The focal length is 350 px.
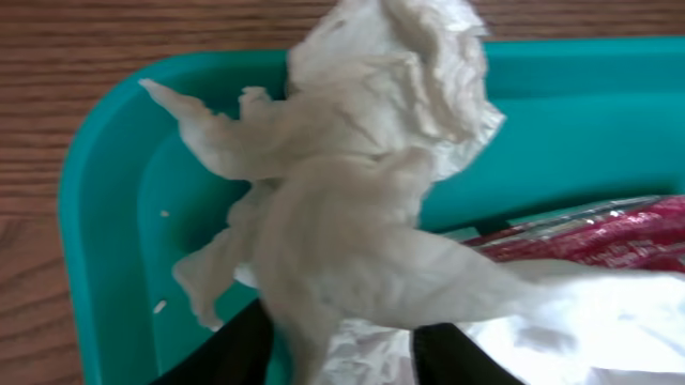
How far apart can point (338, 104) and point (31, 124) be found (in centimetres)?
10.7

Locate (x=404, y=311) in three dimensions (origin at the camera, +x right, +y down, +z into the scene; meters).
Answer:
(0.014, 0.026, 0.078)

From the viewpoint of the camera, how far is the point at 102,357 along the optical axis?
111 millimetres

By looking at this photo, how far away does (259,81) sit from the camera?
0.326ft

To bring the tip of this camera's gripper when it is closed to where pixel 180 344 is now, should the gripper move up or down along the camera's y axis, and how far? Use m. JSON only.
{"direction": "down", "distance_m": 0.021}

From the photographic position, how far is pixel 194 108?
0.297 ft

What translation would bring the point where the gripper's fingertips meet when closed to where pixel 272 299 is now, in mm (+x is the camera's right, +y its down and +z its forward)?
(-16, -8, -12)

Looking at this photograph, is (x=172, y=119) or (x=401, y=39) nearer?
(x=401, y=39)

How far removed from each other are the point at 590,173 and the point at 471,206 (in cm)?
4.2

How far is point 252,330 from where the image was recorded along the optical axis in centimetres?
7.6

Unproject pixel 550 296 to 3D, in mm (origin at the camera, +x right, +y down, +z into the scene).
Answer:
(59, 29, 98)

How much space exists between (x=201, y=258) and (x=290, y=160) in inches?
1.65

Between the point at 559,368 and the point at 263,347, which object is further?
the point at 559,368

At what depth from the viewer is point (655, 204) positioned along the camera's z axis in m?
0.108

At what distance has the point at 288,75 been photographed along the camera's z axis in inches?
3.63

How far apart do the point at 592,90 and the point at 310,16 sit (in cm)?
9.3

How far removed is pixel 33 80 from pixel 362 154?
0.112 m

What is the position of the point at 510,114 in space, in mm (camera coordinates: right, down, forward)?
(55, -26, 114)

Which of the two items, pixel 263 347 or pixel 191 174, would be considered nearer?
pixel 263 347

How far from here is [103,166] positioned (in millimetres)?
104

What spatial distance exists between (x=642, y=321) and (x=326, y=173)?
10.6 centimetres

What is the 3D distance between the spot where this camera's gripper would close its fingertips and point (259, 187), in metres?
0.042

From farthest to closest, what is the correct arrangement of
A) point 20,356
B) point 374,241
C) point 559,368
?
point 20,356, point 559,368, point 374,241

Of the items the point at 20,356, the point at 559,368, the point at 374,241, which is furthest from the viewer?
the point at 20,356

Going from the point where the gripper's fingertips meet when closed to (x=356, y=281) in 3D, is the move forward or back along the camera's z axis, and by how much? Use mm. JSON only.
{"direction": "back", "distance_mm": 17}

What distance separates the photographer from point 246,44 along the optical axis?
0.113 metres

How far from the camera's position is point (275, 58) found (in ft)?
0.308
